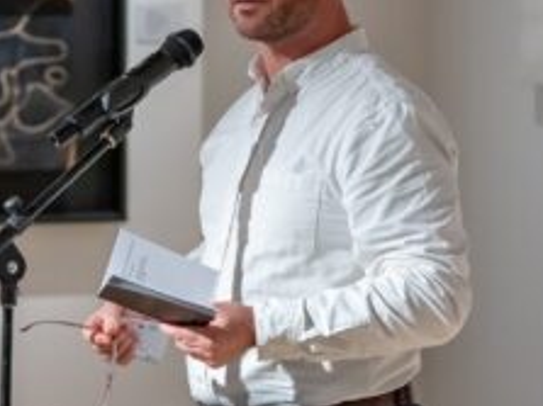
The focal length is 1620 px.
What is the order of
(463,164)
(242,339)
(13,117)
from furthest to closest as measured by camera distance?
(463,164)
(13,117)
(242,339)

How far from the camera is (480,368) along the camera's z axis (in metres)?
4.26

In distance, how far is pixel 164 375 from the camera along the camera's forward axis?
383cm

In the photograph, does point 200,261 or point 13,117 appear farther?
point 13,117

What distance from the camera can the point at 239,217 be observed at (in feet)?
8.42

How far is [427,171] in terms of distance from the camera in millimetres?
2389

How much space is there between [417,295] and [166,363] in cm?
159

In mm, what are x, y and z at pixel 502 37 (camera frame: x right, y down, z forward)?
(572, -411, 4092)

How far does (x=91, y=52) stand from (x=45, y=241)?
0.45 meters

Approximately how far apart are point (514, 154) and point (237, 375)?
5.75 ft

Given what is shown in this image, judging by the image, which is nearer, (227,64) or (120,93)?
(120,93)

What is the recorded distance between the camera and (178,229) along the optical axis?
3.81m

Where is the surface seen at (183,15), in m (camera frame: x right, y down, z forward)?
(-0.20, -0.43, 3.74)

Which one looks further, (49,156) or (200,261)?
(49,156)

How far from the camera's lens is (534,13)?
3971 millimetres

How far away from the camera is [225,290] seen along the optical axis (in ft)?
8.39

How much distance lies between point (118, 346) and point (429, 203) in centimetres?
55

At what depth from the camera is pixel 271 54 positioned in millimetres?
2621

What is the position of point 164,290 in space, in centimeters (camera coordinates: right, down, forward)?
(-15, 12, 229)

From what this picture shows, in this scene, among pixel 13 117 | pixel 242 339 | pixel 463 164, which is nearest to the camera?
pixel 242 339

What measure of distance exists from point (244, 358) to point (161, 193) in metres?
1.33

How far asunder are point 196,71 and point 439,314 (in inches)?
60.3

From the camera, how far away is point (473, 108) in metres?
4.26
